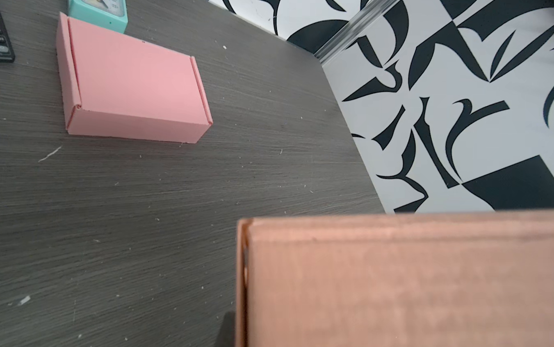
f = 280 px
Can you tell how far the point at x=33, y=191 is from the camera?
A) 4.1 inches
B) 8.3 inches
B

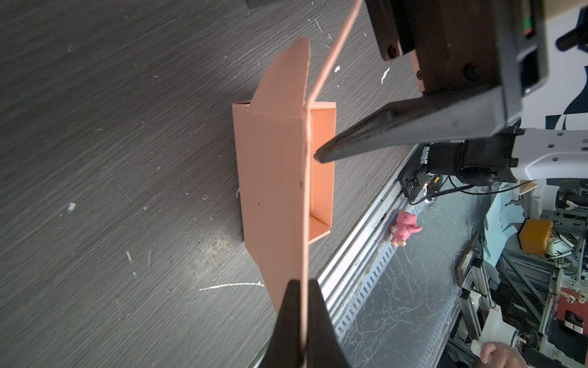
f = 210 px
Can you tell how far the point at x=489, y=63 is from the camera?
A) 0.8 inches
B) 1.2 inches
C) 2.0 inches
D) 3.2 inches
D

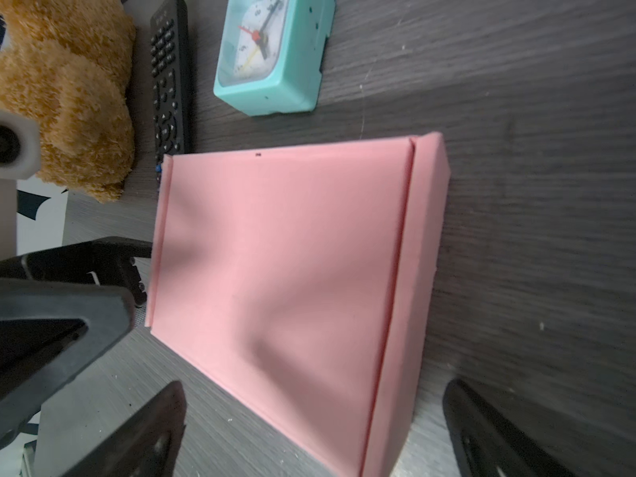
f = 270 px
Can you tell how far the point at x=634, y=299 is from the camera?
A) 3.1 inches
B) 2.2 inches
A

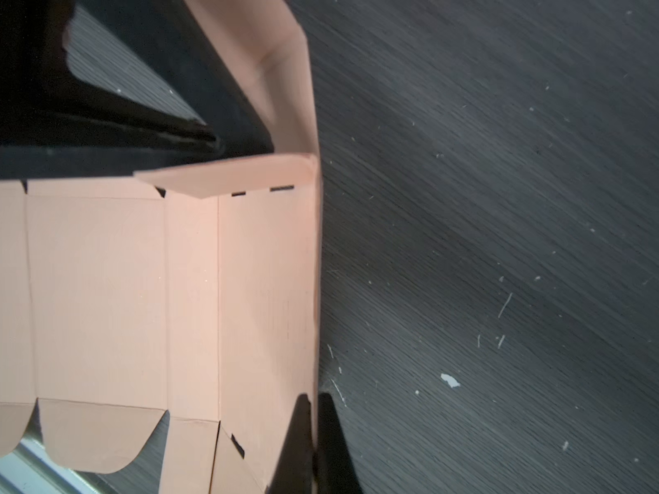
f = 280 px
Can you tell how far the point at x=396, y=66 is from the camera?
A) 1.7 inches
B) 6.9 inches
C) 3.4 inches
B

